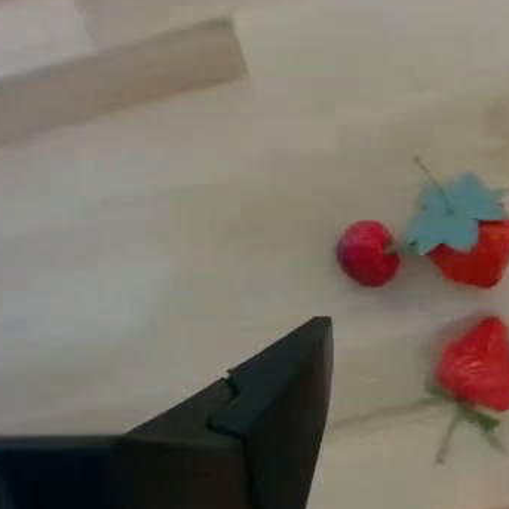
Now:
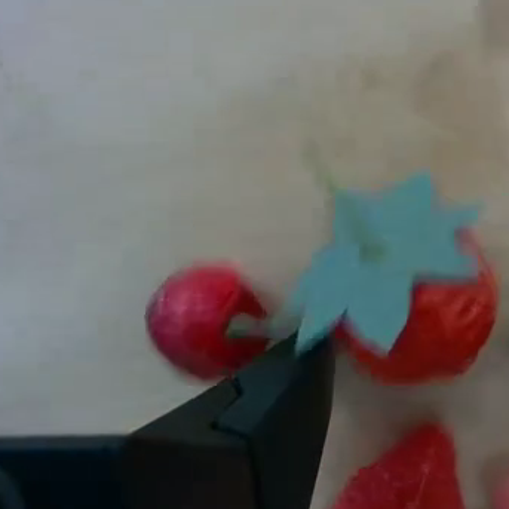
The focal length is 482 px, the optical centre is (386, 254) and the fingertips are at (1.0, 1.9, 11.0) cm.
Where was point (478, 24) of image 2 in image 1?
out of view
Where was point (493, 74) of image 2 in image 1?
out of view
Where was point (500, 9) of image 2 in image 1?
out of view
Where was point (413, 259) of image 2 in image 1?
[472, 213]
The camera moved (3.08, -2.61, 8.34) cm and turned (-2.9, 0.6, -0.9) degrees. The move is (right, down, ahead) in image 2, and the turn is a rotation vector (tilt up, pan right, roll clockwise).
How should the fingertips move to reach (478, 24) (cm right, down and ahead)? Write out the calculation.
Match in image 1: out of view, so can't triangulate
Estimated depth ≈ 10.4 cm
Right of the camera = (x - centre x) · depth / focal length = (478 - 386) · 10.4 / 482 = 2.0 cm
Down from the camera = (y - centre y) · depth / focal length = (24 - 254) · 10.4 / 482 = -5.0 cm
From the fingertips = (right, down, depth) - fingertips = (2.0, -5.0, 10.4) - (1.0, 1.9, 11.0) = (1.0, -6.9, -0.6) cm
If I closed now, would that point be between the fingertips? no
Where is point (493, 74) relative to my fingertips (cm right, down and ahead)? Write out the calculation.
Match in image 1: out of view, so can't triangulate
Estimated depth ≈ 10.6 cm
Right of the camera = (x - centre x) · depth / focal length = (493 - 386) · 10.6 / 482 = 2.4 cm
Down from the camera = (y - centre y) · depth / focal length = (74 - 254) · 10.6 / 482 = -4.0 cm
From the fingertips = (right, down, depth) - fingertips = (2.4, -4.0, 10.6) - (1.0, 1.9, 11.0) = (1.4, -5.9, -0.4) cm
If I closed now, would that point be between the fingertips? no
